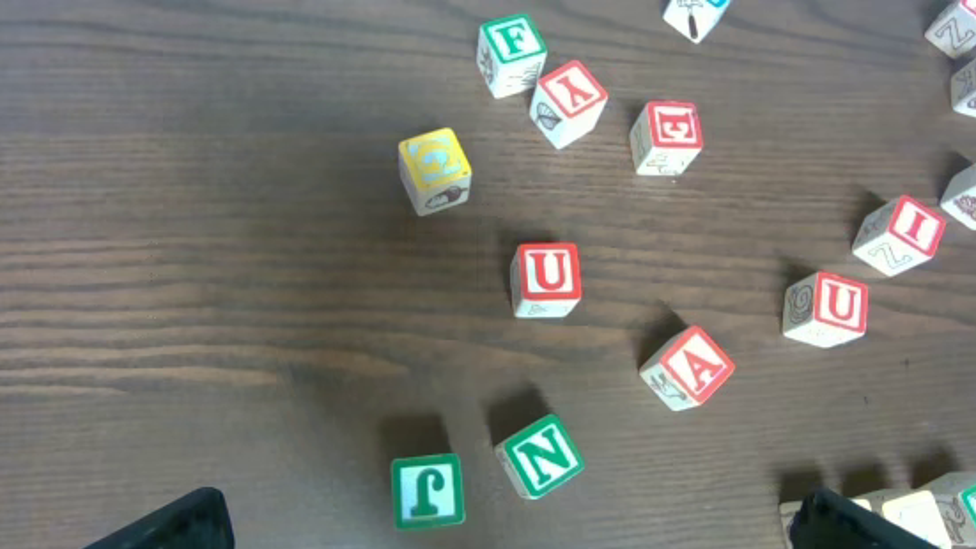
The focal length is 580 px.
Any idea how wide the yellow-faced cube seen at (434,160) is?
approximately 3.5cm
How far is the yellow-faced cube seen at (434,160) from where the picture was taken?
approximately 29.6cm
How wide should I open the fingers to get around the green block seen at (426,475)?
approximately 3.0cm
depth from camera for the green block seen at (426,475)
approximately 25.3cm
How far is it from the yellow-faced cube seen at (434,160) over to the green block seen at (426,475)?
approximately 15.6cm
